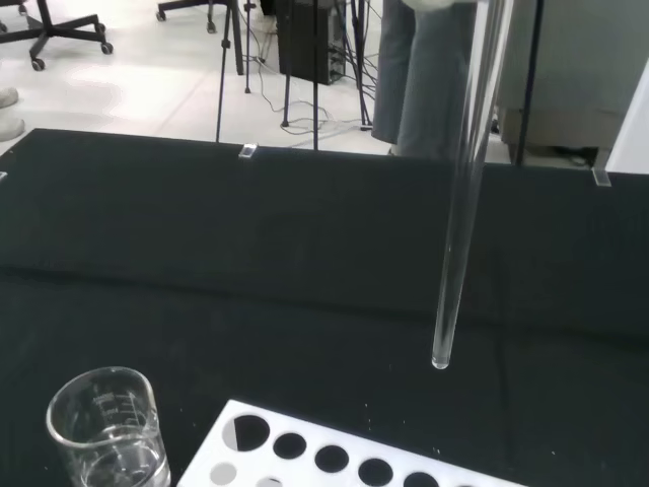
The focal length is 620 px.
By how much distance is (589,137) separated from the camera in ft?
7.164

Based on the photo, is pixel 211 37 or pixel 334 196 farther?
pixel 211 37

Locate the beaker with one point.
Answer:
(110,431)

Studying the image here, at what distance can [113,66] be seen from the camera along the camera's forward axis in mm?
3144

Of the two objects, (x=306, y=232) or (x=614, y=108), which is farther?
(x=614, y=108)

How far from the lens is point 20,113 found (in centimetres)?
269.6

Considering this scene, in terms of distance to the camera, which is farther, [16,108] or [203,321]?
[16,108]

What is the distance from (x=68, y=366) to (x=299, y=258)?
0.866 ft

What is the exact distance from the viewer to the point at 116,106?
2.771m

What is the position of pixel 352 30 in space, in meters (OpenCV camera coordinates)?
(0.118, -1.010, 2.940)

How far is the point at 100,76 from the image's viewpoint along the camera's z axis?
3043mm

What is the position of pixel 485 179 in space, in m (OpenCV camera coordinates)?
(0.218, -0.090, 0.858)

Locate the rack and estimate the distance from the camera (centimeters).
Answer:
(335,458), 41.2 centimeters

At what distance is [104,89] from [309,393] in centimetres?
270.5

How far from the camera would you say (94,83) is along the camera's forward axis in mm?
2971

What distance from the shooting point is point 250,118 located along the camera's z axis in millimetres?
2701

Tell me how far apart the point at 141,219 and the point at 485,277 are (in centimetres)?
41.8

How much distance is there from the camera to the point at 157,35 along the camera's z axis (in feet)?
11.668

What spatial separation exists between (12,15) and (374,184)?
344.9cm
